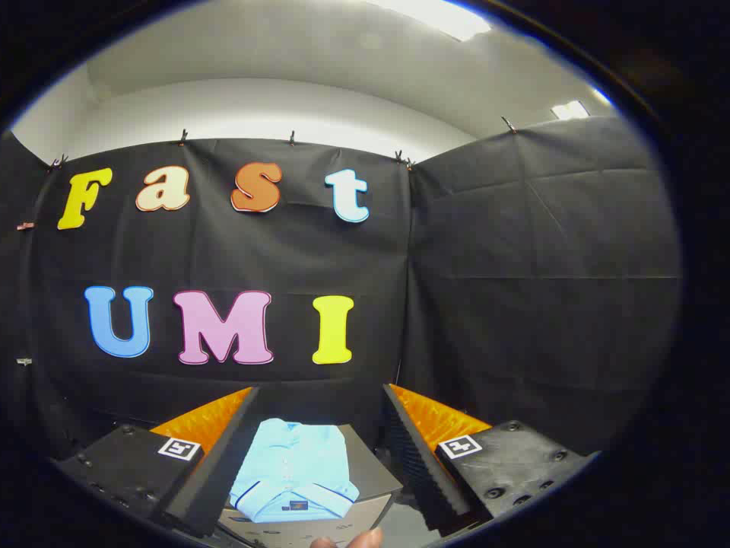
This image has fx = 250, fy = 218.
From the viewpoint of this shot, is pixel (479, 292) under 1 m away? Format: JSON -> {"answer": true}
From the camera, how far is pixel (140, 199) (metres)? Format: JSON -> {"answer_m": 0.624}
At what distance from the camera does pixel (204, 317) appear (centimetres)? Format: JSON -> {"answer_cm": 71.0}
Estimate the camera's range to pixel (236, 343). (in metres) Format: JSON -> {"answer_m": 0.747}
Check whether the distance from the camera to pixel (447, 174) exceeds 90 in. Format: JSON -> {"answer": false}
